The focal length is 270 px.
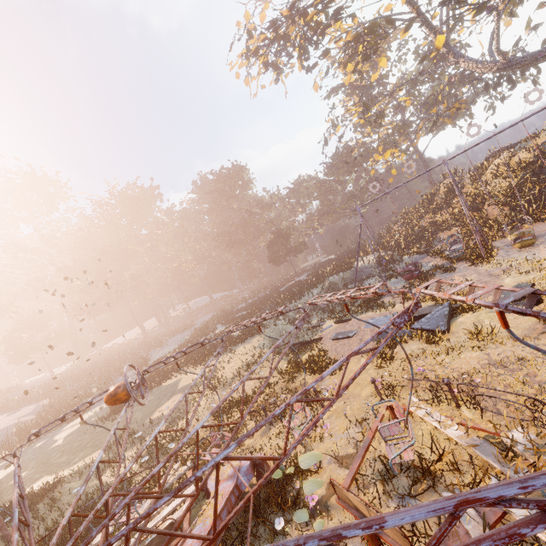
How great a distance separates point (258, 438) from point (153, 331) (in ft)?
243

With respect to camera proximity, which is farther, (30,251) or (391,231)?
(30,251)

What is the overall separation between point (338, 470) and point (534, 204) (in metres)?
20.9

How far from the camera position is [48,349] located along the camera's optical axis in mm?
53312

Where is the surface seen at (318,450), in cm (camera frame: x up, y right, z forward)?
(-474, 122, 728)

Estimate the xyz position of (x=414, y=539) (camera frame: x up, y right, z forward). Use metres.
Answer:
(-4.34, 2.30, 4.45)

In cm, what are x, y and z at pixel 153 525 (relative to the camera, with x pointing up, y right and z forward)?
(-603, -287, 653)

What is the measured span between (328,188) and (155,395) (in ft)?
166

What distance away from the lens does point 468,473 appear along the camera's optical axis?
4855 mm

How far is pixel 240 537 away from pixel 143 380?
12.9 feet

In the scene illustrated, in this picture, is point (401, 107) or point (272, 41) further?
point (401, 107)

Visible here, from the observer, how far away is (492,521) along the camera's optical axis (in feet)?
11.8

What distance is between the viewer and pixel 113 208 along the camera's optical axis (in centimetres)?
5984

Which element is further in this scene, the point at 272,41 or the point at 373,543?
the point at 272,41

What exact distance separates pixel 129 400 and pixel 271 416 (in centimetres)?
484

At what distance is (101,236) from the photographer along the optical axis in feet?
189

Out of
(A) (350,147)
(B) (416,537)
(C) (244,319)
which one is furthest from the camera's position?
(A) (350,147)

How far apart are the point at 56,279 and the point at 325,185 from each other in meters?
58.3

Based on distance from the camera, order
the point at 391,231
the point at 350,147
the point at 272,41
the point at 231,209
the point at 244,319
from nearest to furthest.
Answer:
the point at 272,41 → the point at 244,319 → the point at 391,231 → the point at 350,147 → the point at 231,209

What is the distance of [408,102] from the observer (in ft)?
93.6

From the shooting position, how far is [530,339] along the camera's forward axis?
778 cm

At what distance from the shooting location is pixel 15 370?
6569cm

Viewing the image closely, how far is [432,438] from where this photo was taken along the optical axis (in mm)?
5645
